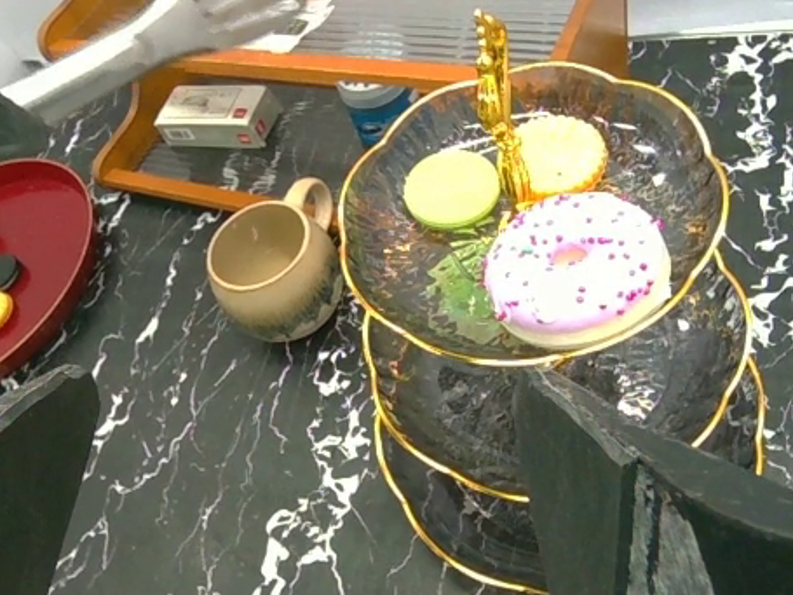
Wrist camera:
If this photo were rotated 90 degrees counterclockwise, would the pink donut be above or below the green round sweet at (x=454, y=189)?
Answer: above
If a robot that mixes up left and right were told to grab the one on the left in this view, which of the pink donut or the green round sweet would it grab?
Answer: the pink donut
